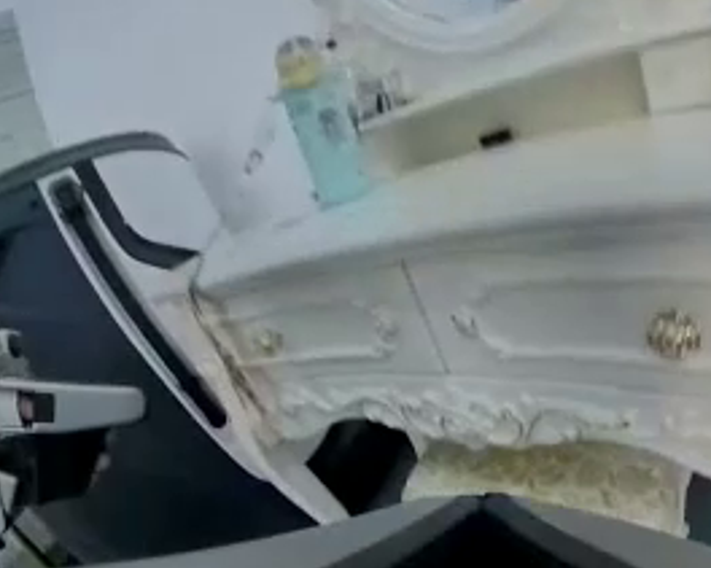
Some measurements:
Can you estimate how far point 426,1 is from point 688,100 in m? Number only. 0.442
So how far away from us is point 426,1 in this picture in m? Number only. 0.585
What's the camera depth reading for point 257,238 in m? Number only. 0.553
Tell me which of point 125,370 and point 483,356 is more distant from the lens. point 125,370
